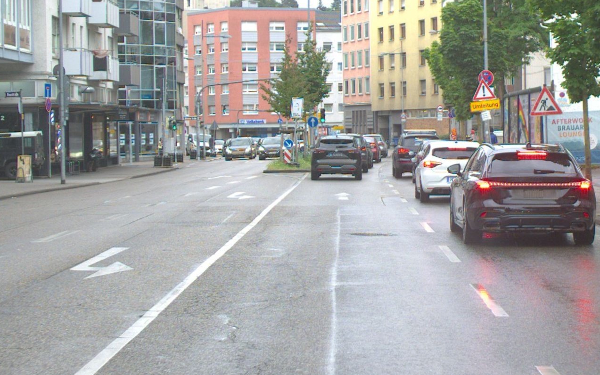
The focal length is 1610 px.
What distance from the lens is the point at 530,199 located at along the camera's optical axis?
21637mm

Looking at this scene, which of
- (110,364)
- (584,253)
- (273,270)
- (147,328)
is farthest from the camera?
(584,253)

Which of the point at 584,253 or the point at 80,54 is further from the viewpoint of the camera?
the point at 80,54

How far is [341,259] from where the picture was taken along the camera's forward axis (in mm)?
20695

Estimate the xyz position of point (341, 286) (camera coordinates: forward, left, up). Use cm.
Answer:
(1707, -44, -104)

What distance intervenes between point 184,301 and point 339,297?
5.16ft

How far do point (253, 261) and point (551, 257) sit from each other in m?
4.01

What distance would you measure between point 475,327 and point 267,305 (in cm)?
247

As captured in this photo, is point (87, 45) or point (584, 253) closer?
point (584, 253)

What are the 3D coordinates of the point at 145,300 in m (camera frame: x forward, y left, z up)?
(15.32, 1.46, -1.06)

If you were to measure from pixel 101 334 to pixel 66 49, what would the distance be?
59.6 meters

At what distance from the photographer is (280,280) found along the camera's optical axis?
1767 cm

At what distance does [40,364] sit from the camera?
11.0 m

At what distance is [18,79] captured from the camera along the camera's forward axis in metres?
70.7

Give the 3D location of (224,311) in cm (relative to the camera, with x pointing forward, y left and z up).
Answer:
(1458, 68, -111)

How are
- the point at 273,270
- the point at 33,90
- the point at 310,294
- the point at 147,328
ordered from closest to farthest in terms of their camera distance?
the point at 147,328
the point at 310,294
the point at 273,270
the point at 33,90

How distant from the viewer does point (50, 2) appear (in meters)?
70.5

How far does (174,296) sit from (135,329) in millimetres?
2560

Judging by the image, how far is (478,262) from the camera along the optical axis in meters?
20.3

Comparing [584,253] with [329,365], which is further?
[584,253]

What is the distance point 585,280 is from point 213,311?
5.21 meters

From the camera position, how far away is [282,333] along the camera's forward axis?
512 inches

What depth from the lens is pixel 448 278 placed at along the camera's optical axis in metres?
18.1
